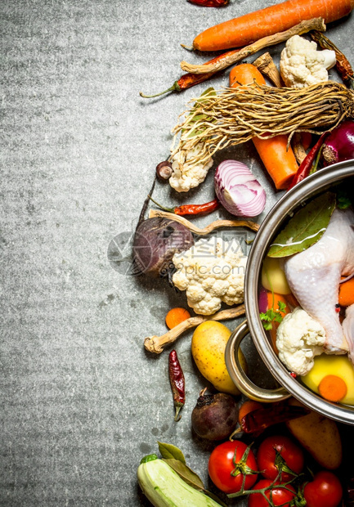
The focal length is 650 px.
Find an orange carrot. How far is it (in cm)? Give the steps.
Position in the image: (271, 145)
Edges: (240, 64), (286, 186)
Span in pixels = sqrt((286 - 240)^2 + (186 - 64)^2) = 130 px
Physical span ≈ 15.8 cm
Depth = focal length * physical span / span in pixels = 650 * 15.8 / 130 = 79.0 cm
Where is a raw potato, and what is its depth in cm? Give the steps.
Position in the image: (214, 355)
Edges: (203, 322), (229, 393)
Span in pixels = sqrt((229 - 203)^2 + (393 - 322)^2) = 76 px
Physical span ≈ 8.8 cm
Depth = focal length * physical span / span in pixels = 650 * 8.8 / 76 = 75.3 cm
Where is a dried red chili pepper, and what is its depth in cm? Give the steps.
Position in the image: (192, 77)
Edges: (145, 98), (239, 50)
Span in pixels = sqrt((239 - 145)^2 + (98 - 50)^2) = 106 px
Physical span ≈ 13.0 cm
Depth = focal length * physical span / span in pixels = 650 * 13.0 / 106 = 79.7 cm
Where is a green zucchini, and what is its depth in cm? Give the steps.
Position in the image: (168, 486)
Edges: (137, 468), (219, 506)
Span in pixels = sqrt((219 - 137)^2 + (506 - 468)^2) = 90 px
Physical span ≈ 10.3 cm
Depth = focal length * physical span / span in pixels = 650 * 10.3 / 90 = 74.4 cm
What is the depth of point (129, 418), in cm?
78.8
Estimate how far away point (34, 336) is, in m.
0.799
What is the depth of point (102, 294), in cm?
79.9
